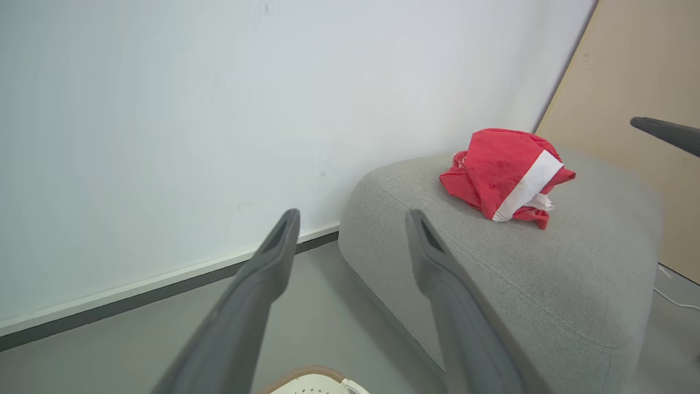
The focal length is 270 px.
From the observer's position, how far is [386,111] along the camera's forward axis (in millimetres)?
691

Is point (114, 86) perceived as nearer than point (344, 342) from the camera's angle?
Yes

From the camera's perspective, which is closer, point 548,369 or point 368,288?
point 548,369

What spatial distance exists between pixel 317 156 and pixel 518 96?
925 mm

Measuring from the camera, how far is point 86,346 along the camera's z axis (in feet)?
1.548

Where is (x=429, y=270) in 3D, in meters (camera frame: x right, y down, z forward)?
(0.026, 0.021, 0.088)

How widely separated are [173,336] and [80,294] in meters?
0.191

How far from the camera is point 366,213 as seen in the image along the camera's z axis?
0.560m

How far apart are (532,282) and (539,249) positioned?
0.068 m

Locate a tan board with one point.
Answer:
(640, 82)

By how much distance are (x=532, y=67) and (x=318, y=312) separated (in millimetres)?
1181

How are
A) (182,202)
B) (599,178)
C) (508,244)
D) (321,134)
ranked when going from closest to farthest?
(508,244)
(182,202)
(321,134)
(599,178)

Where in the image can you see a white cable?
[680,305]

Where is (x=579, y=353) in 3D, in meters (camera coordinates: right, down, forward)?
(0.294, 0.186, 0.323)

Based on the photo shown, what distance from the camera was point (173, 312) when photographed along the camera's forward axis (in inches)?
22.31

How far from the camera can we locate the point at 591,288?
0.364 m

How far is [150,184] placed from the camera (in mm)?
456

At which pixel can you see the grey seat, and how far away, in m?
(546, 273), 0.379 m

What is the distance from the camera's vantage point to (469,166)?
0.451m

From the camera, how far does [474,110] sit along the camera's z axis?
918mm
